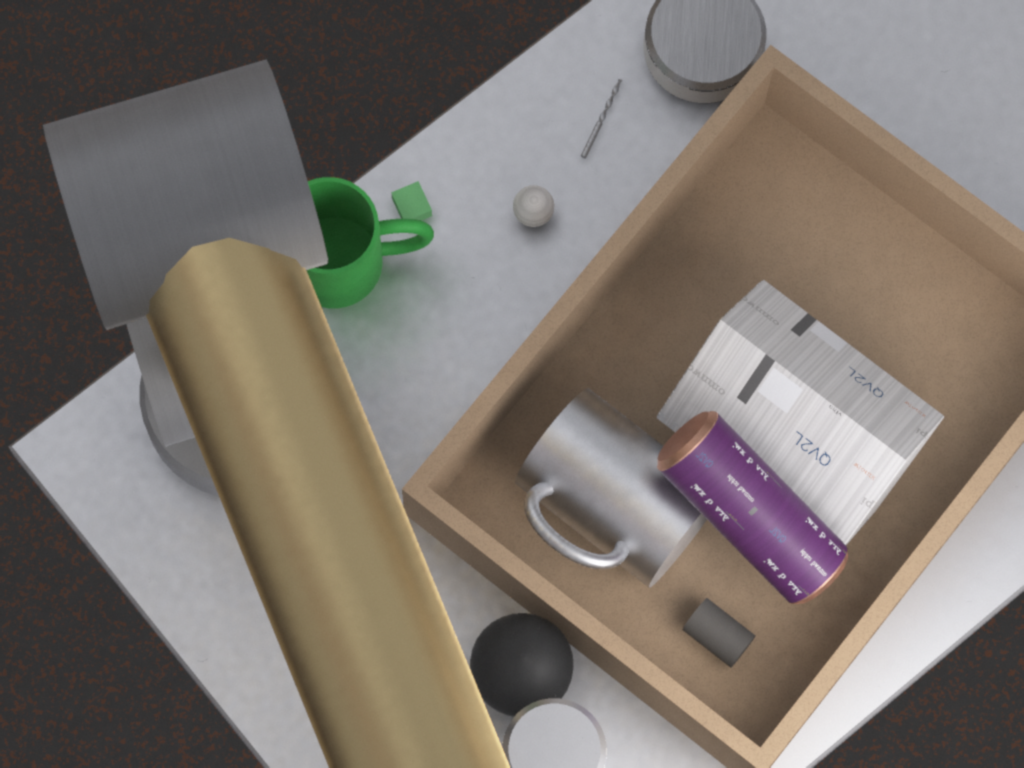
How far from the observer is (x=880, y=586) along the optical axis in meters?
2.11

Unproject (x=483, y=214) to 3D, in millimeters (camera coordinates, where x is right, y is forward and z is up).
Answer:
(-20, 2177, 118)

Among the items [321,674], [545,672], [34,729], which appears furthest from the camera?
[34,729]

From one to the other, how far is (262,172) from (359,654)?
23.3 cm

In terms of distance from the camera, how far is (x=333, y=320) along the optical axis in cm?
215.6

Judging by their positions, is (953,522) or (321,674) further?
(953,522)

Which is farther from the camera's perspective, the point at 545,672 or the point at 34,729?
the point at 34,729

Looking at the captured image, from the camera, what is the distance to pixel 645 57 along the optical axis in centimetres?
219.9

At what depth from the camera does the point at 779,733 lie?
6.592 feet

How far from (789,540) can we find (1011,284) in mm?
282

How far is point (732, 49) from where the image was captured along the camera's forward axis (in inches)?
85.56

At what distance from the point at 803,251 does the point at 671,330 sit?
0.11 m

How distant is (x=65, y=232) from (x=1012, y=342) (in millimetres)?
1096

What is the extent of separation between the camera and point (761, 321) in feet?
6.74

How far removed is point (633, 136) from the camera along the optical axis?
2193mm

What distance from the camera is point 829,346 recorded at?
2067mm

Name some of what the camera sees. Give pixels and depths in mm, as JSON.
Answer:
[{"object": "box", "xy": [806, 407], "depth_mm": 2030}]

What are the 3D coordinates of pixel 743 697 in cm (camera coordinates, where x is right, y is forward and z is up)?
(15.5, 208.8, -21.0)
